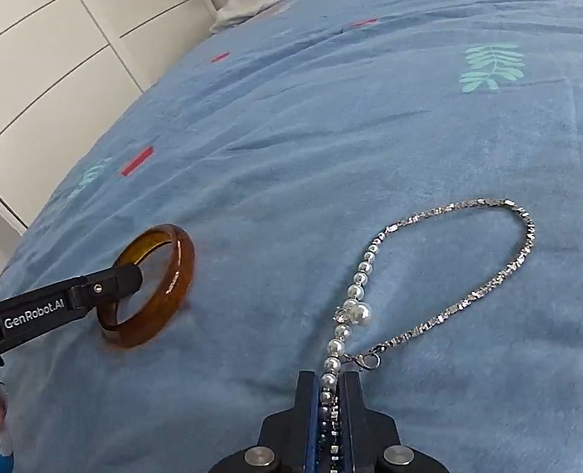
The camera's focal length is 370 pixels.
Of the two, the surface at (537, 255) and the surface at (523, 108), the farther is the surface at (523, 108).
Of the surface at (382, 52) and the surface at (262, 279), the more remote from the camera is the surface at (382, 52).
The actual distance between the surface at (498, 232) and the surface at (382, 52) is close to 249 millimeters.
